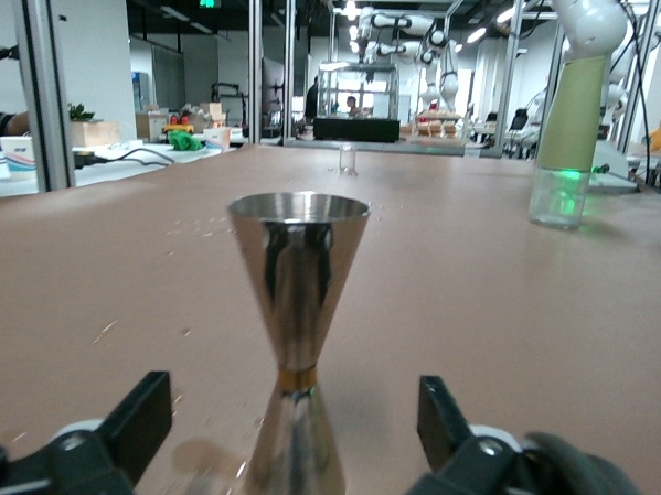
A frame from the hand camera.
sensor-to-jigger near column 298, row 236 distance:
12.5 cm.
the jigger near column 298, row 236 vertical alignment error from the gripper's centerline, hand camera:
Up by 6.5 cm.
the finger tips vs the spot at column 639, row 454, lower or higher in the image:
Higher.
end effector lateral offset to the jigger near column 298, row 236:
Right by 0.3 cm.
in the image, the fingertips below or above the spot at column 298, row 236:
Below.
